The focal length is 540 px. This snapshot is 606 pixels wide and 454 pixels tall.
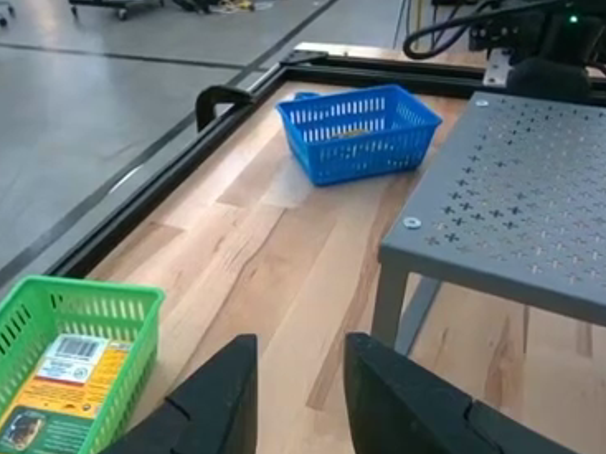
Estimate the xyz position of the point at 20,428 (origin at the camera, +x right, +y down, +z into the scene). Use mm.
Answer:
(-177, 126, 311)

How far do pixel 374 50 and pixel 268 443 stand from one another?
0.729m

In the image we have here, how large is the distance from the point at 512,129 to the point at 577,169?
0.056m

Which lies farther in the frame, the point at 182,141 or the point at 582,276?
the point at 182,141

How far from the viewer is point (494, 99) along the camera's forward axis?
1.374 feet

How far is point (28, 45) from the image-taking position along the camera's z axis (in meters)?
3.785

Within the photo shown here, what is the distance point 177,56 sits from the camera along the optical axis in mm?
3481

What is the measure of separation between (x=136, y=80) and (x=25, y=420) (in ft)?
10.346

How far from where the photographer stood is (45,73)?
3331 mm

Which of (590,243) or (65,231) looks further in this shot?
(65,231)

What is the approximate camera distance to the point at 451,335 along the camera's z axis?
0.406m

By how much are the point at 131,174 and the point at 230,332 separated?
2031mm

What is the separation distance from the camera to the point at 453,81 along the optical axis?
759mm

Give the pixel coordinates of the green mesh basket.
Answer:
[27,388]

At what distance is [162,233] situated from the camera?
0.516 m

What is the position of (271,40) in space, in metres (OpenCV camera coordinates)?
(-0.223, -1.256, 3.681)

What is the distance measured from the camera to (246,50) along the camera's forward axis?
3.522 meters

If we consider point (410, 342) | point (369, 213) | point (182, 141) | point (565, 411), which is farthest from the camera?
point (182, 141)
